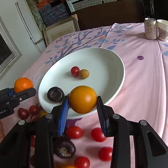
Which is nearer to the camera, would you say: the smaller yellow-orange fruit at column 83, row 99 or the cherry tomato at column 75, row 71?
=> The smaller yellow-orange fruit is closest.
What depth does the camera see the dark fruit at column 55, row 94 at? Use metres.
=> Depth: 0.233 metres.
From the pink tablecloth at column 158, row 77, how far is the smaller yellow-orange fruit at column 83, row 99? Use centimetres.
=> They're about 21.3 centimetres apart.
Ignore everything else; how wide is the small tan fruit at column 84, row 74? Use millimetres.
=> Maybe 29 millimetres.
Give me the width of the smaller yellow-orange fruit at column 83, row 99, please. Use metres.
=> Just about 0.037 metres.
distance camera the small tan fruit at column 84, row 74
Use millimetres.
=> Somewhere near 264 millimetres.
